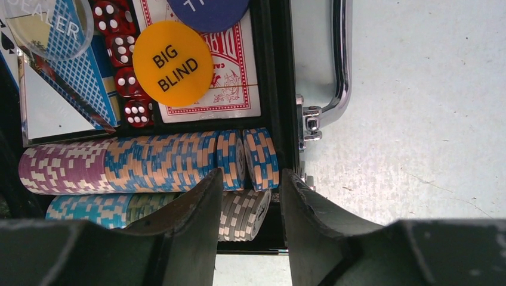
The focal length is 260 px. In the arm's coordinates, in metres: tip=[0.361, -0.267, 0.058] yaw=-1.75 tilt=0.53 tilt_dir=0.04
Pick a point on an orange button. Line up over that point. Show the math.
Orange button: pixel (173, 59)
Going straight down, the gripper lands at: (252, 173)
Gap right in the image ≈ -0.048 m
Gap up in the image ≈ 0.062 m
Image right, in the arm's axes = (cos(yaw), sin(yaw)) = (cos(-1.75), sin(-1.75)) = (-0.178, -0.984)
Image up, in the arm's axes = (-sin(yaw), cos(yaw)) = (0.984, -0.178)
Move = gap right × image right + gap up × image up = -0.048 × (-0.178, -0.984) + 0.062 × (0.984, -0.178) = (0.070, 0.036) m
Goal = tip + move = (0.361, -0.267) + (0.070, 0.036) = (0.431, -0.231) m
Distance to move = √(0.070² + 0.036²) = 0.079 m
Lined up before the move (within 0.02 m)? 0.079 ≥ 0.02, so no
